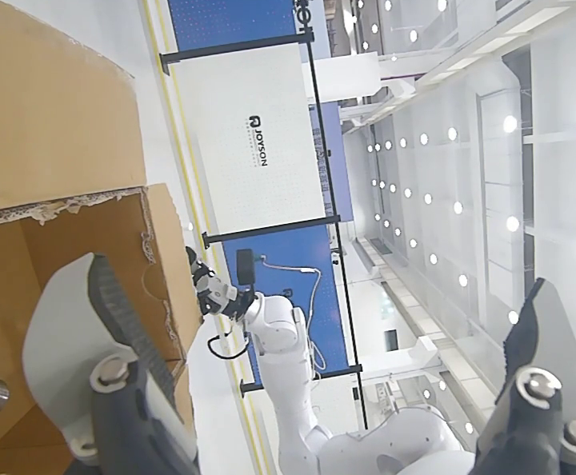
> Relative to the camera, is the point at column 246, row 150 farther off than the point at column 343, row 43? Return a boolean.
false
> Which one is more distant from the lens: the point at column 411, row 142 or the point at column 230, row 131?
the point at column 411, row 142
> closer to camera: the point at column 153, row 72 or the point at column 106, row 209?
the point at column 106, row 209
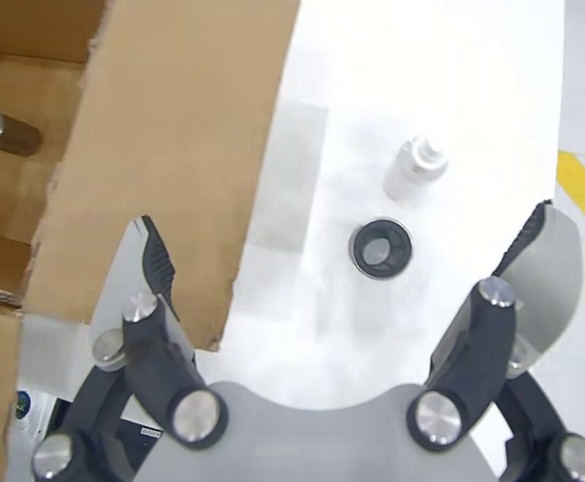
> Relative to the camera, is the small white bottle at column 414, row 167 farther off than the box floor at column 0, row 187? Return a boolean.
false
> Which one is more distant from the lens: the point at column 159, row 203 or the point at column 292, row 351?
the point at column 292, row 351
> closer to camera: the point at column 134, row 351 or the point at column 180, row 154?
the point at column 134, row 351
